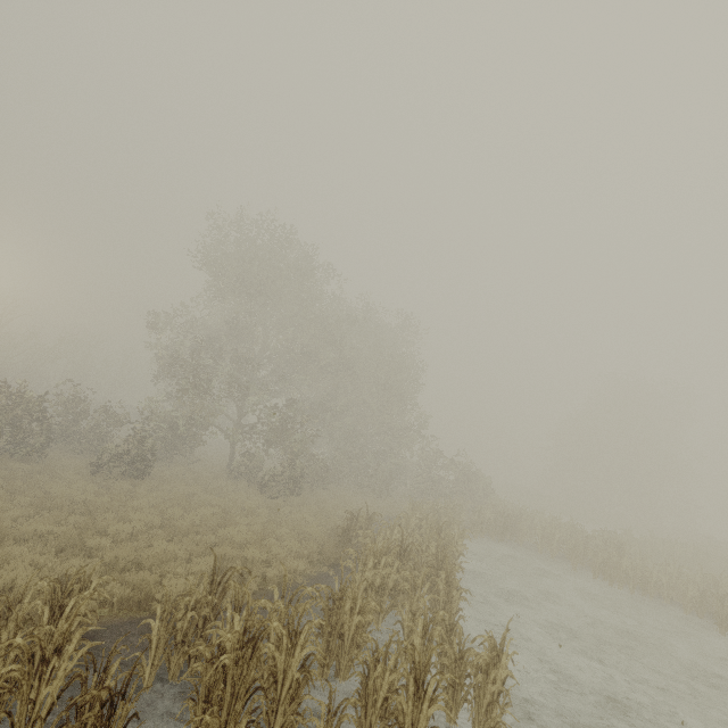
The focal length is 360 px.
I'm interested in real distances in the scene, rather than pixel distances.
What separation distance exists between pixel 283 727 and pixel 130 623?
13.3 feet

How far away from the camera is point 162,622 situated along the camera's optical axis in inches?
227

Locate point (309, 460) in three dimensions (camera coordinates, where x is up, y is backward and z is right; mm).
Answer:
(-6329, -23969, -3558)

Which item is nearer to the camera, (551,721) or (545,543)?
(551,721)

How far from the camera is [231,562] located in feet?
33.5

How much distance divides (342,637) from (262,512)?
9.80 m

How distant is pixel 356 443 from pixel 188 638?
71.4 feet

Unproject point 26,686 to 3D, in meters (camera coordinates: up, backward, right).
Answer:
(-3.39, -3.83, -3.55)

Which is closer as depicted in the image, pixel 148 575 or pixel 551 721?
pixel 551 721

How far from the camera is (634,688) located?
8.53m

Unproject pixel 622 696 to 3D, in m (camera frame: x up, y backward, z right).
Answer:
(-7.42, -8.12, 5.77)

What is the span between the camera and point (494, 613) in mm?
11125

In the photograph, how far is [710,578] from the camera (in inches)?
619

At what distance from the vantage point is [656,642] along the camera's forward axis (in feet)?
37.4

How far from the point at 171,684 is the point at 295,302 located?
23698mm

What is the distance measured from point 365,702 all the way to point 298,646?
5.04ft

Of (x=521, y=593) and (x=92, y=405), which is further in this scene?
(x=92, y=405)

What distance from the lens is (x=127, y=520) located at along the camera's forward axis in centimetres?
1160

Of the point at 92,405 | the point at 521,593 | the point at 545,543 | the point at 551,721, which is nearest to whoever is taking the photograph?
the point at 551,721

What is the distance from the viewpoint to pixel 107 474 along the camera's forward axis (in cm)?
1734

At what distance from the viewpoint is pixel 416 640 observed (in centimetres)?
624

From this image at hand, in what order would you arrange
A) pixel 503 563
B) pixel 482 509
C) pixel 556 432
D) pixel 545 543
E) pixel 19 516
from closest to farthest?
pixel 19 516, pixel 503 563, pixel 545 543, pixel 482 509, pixel 556 432
